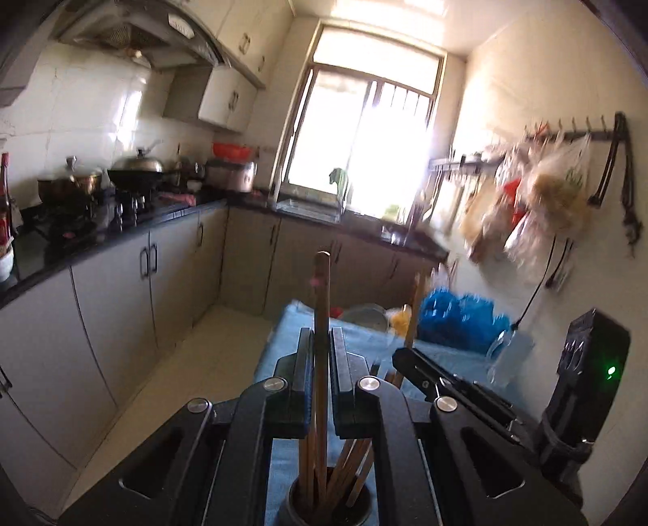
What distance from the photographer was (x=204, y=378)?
3.583 feet

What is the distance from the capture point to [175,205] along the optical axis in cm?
102.8

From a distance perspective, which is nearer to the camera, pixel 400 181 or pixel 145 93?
pixel 145 93

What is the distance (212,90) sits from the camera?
110.0 cm

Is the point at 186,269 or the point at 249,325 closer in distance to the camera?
the point at 186,269

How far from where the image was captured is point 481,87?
1.133m

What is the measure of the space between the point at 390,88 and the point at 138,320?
243.5 centimetres

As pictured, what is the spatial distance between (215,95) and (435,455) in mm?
1724

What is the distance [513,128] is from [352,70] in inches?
57.33

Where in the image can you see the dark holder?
(328,506)

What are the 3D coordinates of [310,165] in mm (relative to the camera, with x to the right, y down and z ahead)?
(-91, -894, 1982)

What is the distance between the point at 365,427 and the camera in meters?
0.066

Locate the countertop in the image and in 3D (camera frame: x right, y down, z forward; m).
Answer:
(122,235), at (-0.667, -0.118, 0.629)

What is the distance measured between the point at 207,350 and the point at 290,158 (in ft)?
5.293

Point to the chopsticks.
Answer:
(322,308)

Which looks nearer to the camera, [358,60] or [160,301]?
[160,301]

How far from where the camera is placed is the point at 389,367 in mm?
522

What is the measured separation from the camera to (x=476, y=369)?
57.2 centimetres

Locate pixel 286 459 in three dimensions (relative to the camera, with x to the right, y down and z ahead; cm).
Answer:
(-4.9, 26.1, 26.9)

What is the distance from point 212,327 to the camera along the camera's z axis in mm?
1481
